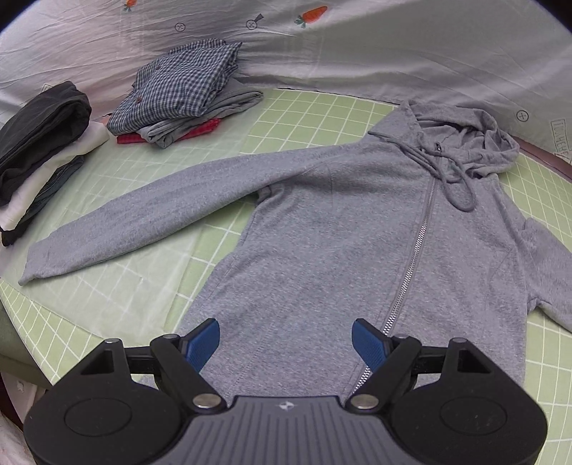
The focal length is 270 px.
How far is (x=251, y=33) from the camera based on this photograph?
42.2 cm

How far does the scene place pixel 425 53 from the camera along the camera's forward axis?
330 millimetres

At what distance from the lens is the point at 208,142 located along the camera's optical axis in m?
0.420

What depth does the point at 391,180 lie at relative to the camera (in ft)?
1.023

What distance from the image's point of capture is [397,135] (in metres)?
0.370

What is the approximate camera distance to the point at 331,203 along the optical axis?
0.309 metres

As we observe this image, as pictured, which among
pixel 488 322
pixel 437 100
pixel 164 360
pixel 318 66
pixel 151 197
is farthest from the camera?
pixel 318 66

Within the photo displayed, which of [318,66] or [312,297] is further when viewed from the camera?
[318,66]

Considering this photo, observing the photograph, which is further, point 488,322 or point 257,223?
point 257,223

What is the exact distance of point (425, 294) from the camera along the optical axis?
244 millimetres

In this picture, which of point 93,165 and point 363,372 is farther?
point 93,165

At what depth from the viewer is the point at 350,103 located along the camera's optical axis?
0.446 metres

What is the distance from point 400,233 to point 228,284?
19.2 cm

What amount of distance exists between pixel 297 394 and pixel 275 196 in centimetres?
22.1

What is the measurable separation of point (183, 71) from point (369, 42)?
35.5 cm

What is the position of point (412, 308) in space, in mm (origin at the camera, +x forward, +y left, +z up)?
(240, -125, -46)

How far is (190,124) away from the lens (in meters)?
0.422

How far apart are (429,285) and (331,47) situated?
47.8cm

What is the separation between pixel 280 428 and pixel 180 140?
1.671 ft

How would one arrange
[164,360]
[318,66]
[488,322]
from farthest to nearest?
[318,66], [488,322], [164,360]

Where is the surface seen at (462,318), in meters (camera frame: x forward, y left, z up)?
(0.222, -0.178, -0.057)

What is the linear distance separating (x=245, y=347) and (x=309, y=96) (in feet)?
1.590

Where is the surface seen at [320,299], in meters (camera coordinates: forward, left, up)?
(0.254, -0.033, -0.036)
